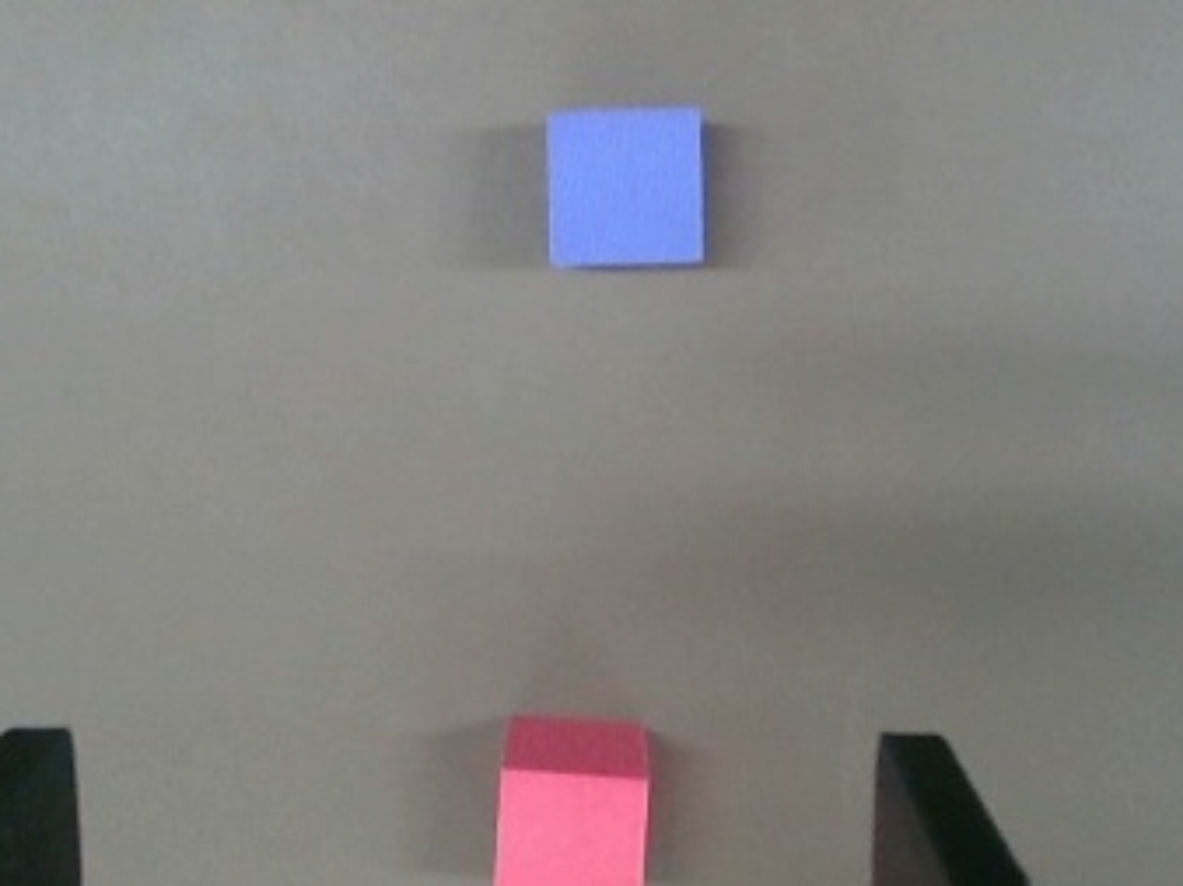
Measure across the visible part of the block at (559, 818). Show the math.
Real span ≈ 6.0 cm
Edge pixels: (497, 815), (644, 824)
Span in pixels = √((644 − 497)² + (824 − 815)²) = 147 px
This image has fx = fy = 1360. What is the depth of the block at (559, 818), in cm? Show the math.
Distance = focal length × real span ÷ span in pixels = 1360 × 6.0 ÷ 147 = 55.5 cm
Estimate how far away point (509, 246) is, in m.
0.597
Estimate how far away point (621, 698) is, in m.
0.609
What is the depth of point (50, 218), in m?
0.599
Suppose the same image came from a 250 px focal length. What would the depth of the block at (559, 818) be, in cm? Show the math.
Distance = focal length × real span ÷ span in pixels = 250 × 6.0 ÷ 147 = 10.2 cm
